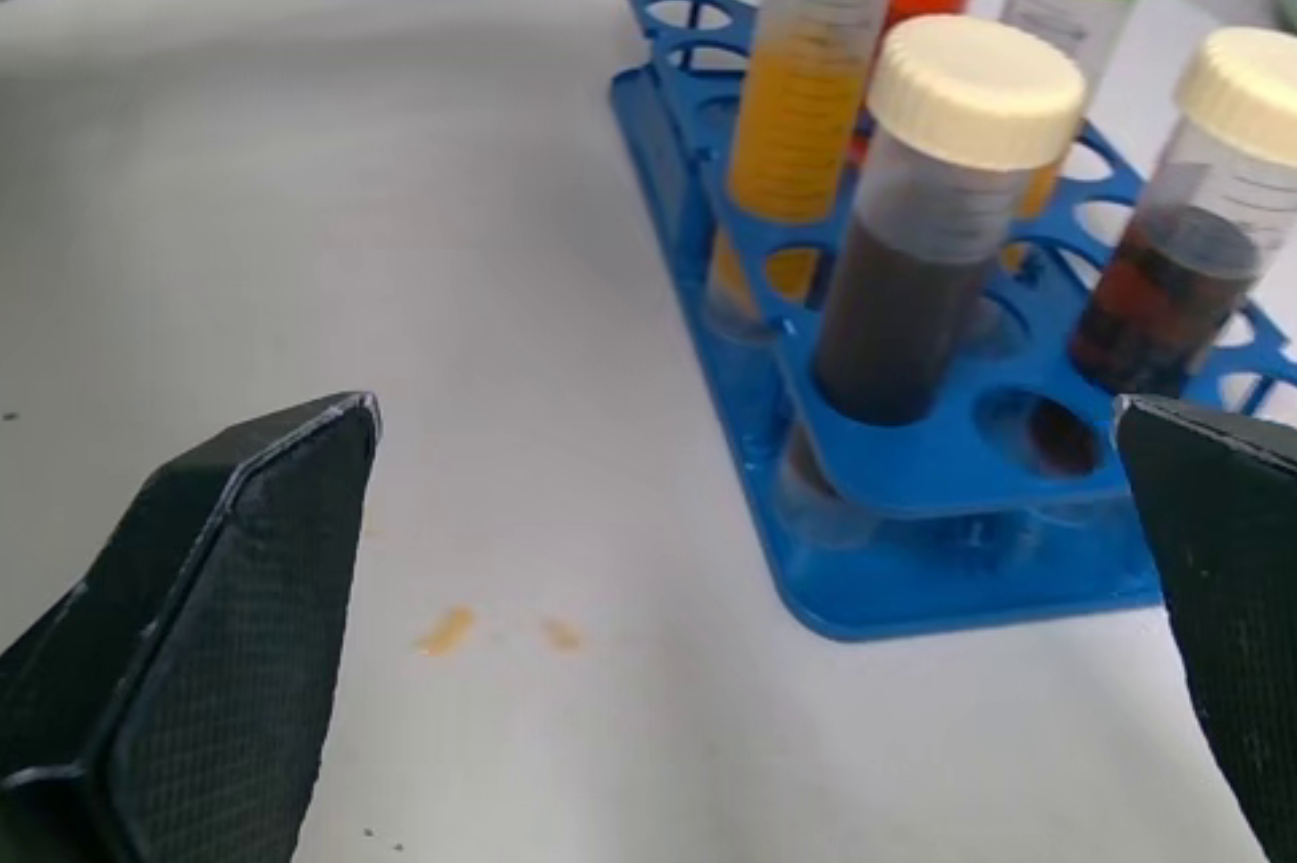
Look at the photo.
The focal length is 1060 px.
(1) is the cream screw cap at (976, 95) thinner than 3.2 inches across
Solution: yes
